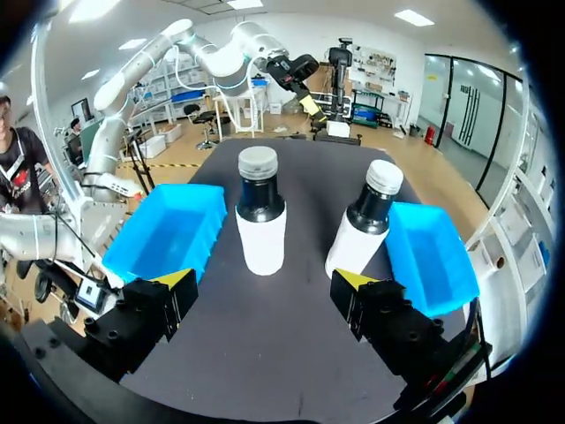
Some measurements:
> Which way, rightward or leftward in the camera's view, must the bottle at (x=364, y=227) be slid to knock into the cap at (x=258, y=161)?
leftward
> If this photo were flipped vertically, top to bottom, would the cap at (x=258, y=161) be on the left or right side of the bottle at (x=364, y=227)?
left
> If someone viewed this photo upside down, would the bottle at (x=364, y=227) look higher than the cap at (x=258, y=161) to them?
yes
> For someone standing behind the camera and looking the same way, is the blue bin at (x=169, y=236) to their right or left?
left
